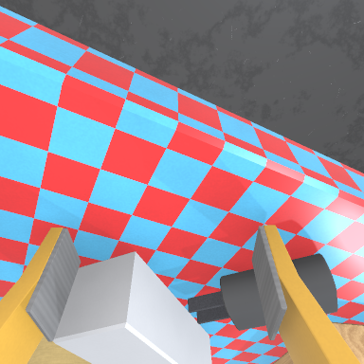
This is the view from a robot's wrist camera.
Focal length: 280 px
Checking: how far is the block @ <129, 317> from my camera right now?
3.8 inches
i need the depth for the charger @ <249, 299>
4.5 inches
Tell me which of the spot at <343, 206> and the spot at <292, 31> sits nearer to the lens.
the spot at <343, 206>
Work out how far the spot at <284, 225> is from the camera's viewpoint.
4.3 inches
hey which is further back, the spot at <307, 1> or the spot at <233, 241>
the spot at <307, 1>
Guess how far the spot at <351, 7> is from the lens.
26.2 inches
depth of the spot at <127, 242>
4.5 inches
